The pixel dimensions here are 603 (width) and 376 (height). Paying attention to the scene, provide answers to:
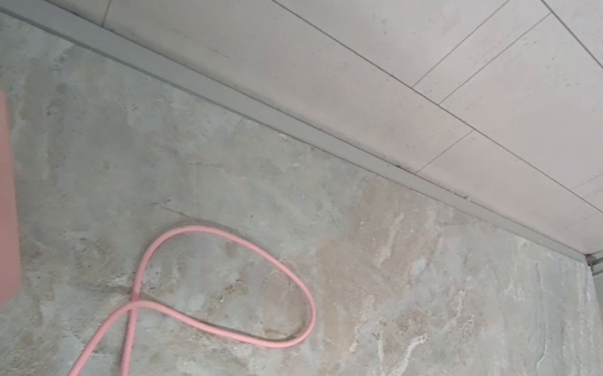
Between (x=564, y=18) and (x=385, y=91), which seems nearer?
(x=564, y=18)

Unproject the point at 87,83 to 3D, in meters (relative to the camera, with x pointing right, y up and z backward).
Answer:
(-0.135, 0.057, -0.351)

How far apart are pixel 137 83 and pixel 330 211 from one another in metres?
0.172

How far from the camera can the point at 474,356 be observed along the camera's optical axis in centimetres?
45.7

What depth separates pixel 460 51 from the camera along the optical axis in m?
0.417

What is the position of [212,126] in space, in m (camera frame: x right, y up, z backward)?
(-0.066, 0.039, -0.392)

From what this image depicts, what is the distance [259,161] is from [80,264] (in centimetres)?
15.8

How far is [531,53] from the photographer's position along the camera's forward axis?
1.364 ft

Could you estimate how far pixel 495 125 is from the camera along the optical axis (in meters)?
0.495

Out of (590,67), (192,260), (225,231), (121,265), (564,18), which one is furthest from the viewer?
(590,67)

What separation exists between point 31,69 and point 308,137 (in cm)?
20.7

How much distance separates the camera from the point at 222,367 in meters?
0.308

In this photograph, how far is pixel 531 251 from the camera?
2.022 ft

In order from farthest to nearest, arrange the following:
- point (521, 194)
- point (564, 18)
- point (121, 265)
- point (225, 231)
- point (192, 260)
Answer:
point (521, 194)
point (564, 18)
point (225, 231)
point (192, 260)
point (121, 265)

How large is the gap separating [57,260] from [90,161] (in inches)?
2.62

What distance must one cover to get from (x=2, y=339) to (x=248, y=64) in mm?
268

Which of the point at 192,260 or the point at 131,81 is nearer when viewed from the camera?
the point at 192,260

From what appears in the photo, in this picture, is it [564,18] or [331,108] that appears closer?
[564,18]

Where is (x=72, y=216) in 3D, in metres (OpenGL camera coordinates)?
(-0.134, -0.020, -0.305)

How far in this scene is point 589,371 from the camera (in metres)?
0.589

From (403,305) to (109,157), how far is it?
0.268m

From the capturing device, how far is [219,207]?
0.363 meters

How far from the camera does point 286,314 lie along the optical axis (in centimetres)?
35.3
